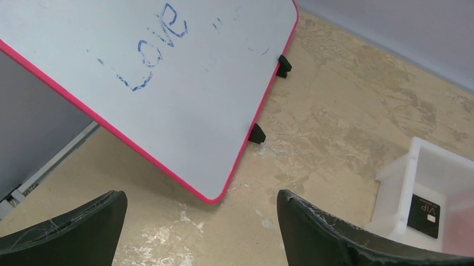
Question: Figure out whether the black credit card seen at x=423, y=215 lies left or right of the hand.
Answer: Right

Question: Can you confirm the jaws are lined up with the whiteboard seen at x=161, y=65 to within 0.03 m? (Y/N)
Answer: N

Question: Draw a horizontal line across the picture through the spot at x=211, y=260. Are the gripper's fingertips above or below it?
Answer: Above

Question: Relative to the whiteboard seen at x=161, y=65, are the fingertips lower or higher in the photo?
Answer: Lower

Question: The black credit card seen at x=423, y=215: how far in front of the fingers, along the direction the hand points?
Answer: 0.107 m

